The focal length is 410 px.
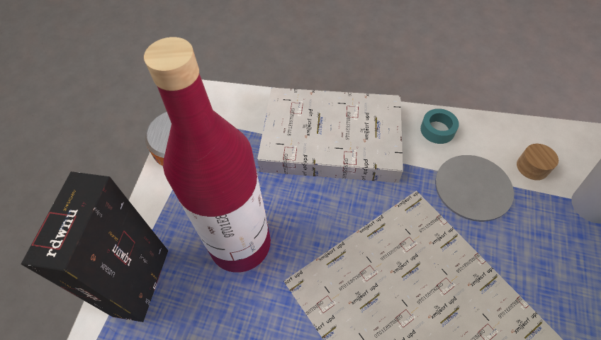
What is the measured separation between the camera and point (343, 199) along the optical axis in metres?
0.537

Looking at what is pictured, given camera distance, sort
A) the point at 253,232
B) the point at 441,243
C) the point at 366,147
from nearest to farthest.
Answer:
the point at 253,232, the point at 441,243, the point at 366,147

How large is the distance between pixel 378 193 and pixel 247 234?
20.4cm

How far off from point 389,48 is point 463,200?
5.020 ft

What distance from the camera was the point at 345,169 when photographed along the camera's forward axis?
21.04 inches

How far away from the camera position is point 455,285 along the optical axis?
0.473 meters

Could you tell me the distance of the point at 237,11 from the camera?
208.7 centimetres

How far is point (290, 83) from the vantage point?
1.810 metres

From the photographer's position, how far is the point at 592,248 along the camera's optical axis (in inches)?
19.41

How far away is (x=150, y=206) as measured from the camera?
1.763ft

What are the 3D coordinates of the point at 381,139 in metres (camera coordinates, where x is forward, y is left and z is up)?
(0.551, -0.109, 0.041)

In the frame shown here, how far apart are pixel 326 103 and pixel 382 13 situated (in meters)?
1.667

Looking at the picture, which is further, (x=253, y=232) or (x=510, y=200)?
(x=510, y=200)

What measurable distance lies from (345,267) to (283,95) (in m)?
0.261

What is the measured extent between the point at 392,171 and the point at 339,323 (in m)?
0.198

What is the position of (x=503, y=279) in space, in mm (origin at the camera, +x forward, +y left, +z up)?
(475, -235, -127)

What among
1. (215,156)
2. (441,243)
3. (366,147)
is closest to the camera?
(215,156)

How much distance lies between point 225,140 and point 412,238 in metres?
0.291

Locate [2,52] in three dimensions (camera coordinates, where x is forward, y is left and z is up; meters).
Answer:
(1.960, 1.421, 0.559)

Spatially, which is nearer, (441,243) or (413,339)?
(413,339)

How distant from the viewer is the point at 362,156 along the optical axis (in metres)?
0.536

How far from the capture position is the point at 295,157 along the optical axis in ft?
1.764

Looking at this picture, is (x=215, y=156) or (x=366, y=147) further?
(x=366, y=147)
